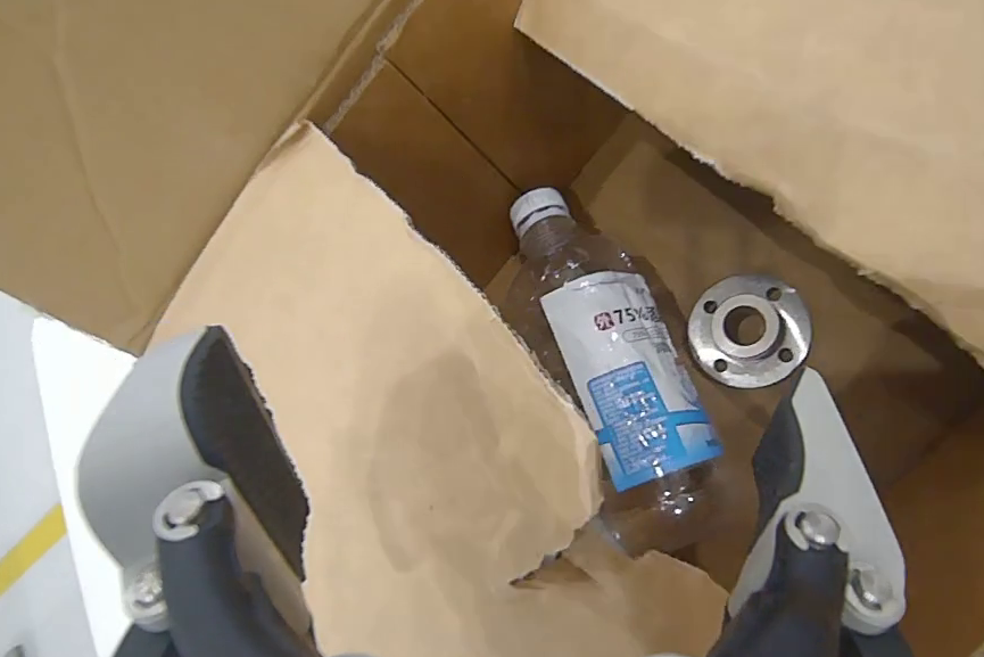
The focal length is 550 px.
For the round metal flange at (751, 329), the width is 5.7 centimeters.
